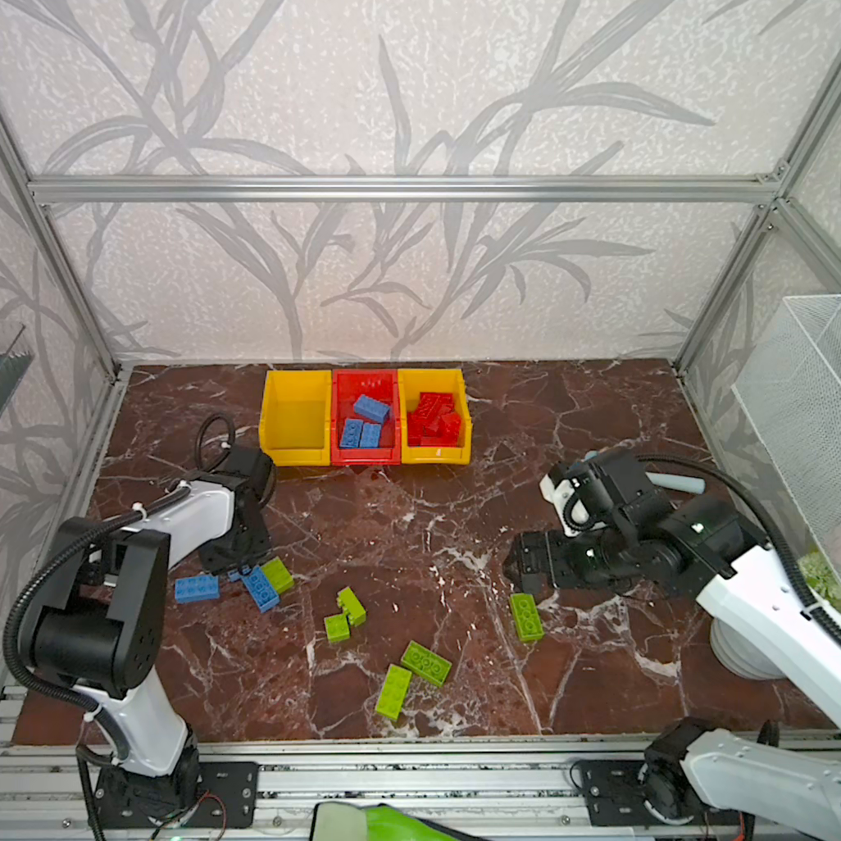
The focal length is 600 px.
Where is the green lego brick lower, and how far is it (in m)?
(418, 657), 0.841 m
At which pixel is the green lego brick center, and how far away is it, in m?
(348, 602), 0.887 m
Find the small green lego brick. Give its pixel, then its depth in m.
(337, 628), 0.874 m
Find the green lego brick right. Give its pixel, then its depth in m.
(529, 625), 0.873 m
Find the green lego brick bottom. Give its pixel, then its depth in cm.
(394, 688), 81.7 cm
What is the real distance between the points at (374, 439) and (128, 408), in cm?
48.5
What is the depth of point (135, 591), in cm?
48.7
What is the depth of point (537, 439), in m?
1.11
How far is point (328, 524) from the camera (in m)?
1.00
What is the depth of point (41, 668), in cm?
48.7
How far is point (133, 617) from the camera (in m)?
0.48
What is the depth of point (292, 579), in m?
0.93
